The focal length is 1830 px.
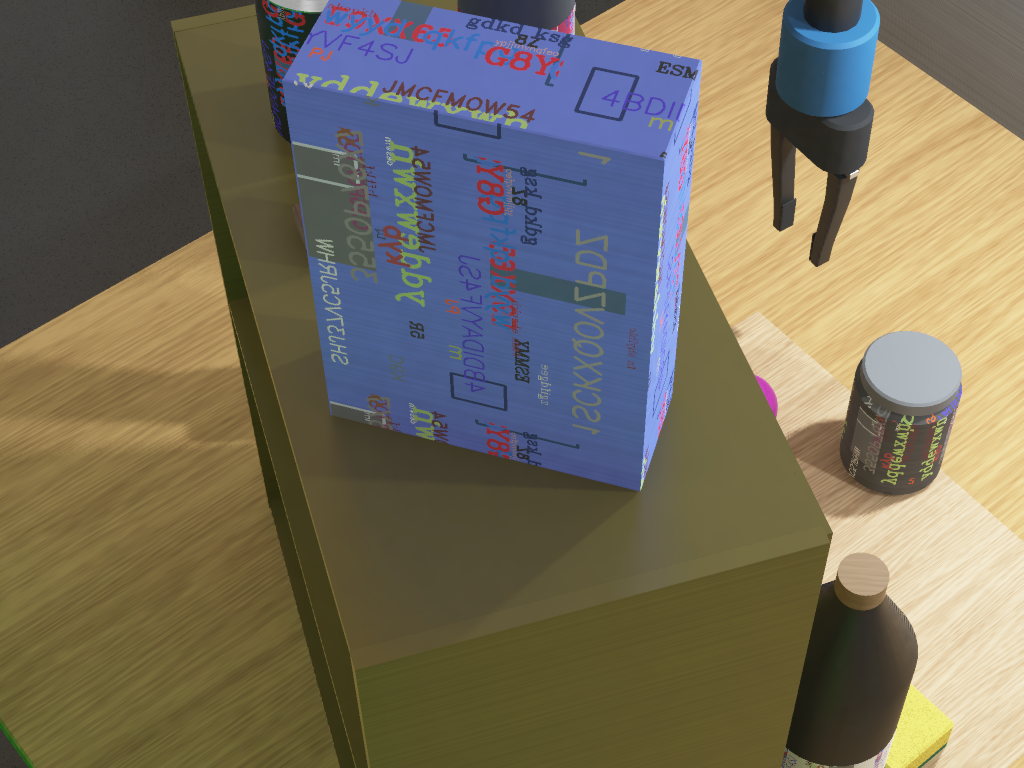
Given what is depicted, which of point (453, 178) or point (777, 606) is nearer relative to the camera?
point (453, 178)

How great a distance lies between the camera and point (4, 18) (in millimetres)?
2860

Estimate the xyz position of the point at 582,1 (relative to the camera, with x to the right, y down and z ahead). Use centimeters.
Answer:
(11.1, -60.0, 286.9)

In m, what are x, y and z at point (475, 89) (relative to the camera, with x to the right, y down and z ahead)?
(-0.015, -0.118, 0.730)

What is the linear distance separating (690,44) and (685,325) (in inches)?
37.01

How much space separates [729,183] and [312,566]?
2.350 feet

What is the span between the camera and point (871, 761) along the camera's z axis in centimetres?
116.6

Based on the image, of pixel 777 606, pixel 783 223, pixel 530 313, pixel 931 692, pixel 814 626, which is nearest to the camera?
pixel 530 313

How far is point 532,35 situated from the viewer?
2.461ft

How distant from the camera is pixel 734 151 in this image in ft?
5.673

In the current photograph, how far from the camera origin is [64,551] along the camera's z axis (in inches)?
57.25

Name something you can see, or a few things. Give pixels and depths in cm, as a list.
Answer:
- box [495,230]: 76.5 cm

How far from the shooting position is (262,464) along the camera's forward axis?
1.431 metres

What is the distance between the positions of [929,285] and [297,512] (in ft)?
2.300

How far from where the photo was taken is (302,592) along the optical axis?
1.415 metres

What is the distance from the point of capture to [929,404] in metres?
1.387

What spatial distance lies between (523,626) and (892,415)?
643 mm

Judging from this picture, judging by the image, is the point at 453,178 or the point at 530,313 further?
the point at 530,313
